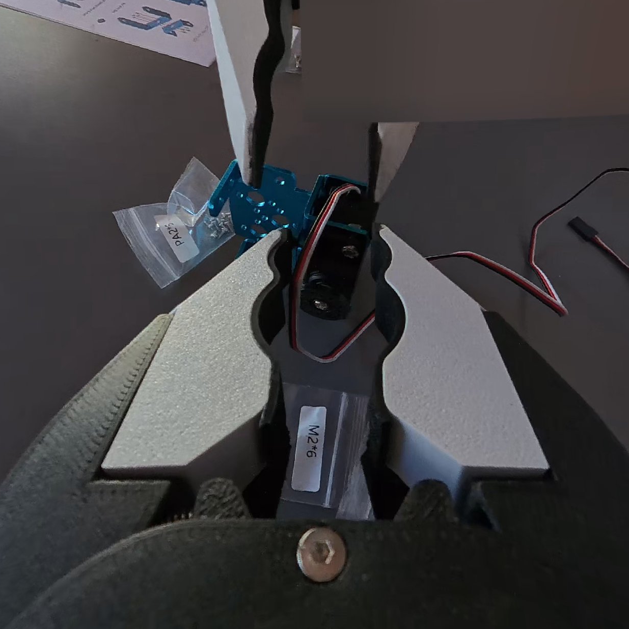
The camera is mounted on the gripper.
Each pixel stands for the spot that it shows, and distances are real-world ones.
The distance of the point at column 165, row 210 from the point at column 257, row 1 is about 106 mm.
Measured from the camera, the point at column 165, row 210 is 198 mm away.
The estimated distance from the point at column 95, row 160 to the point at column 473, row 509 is 243 mm.
